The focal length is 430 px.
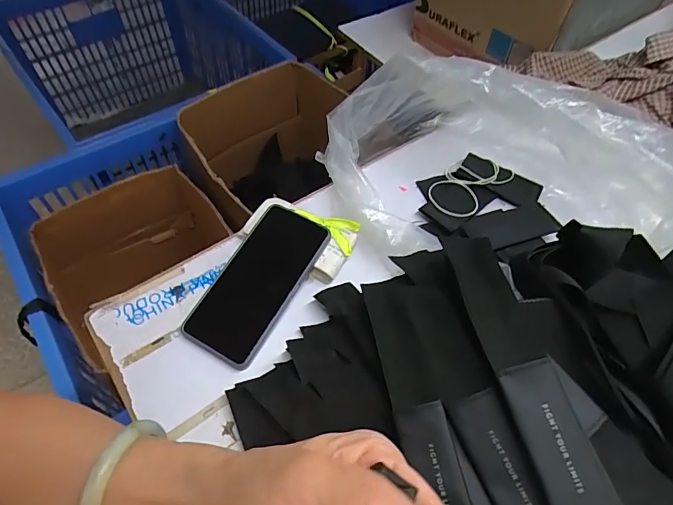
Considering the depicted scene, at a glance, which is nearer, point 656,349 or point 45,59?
point 656,349

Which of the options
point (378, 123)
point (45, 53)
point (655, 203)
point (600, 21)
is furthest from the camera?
point (45, 53)

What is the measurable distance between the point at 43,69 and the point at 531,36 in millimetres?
1491

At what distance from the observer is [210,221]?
1123 mm

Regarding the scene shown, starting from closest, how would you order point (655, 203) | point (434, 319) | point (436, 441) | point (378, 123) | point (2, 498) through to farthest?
1. point (2, 498)
2. point (436, 441)
3. point (434, 319)
4. point (655, 203)
5. point (378, 123)

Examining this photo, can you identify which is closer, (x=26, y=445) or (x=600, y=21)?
(x=26, y=445)

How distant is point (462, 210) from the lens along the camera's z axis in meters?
0.504

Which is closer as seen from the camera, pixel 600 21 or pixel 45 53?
pixel 600 21

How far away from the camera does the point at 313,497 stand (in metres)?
0.160

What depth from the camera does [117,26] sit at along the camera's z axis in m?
1.382

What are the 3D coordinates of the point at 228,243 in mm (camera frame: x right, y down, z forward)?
(-120, -10, 473)

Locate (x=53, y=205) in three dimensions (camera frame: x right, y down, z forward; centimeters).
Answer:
(-61.4, -10.1, 92.4)

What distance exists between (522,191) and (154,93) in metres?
1.491

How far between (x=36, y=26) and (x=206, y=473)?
1579mm

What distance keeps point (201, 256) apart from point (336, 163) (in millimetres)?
189

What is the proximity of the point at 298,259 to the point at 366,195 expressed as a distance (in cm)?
11.7

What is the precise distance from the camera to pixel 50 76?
140.2cm

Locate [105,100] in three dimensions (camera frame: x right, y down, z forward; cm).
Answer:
(-84.5, -55.6, 155.7)

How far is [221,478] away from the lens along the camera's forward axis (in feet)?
0.630

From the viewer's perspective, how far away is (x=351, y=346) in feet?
1.185

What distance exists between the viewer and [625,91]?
0.609 m

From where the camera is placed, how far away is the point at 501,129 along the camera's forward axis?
57.6 centimetres

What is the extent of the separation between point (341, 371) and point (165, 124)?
831 millimetres
